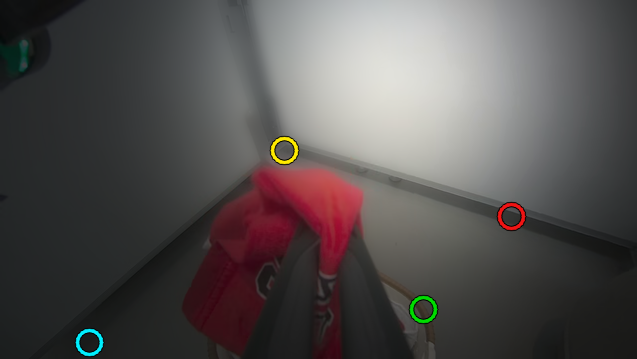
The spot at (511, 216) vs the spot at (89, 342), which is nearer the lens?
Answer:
the spot at (89, 342)
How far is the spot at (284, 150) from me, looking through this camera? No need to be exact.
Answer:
901 mm
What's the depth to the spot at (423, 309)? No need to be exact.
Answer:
344 mm
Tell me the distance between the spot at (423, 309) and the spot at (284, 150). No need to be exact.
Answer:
686 mm
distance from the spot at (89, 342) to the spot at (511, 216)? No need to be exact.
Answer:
1012 mm
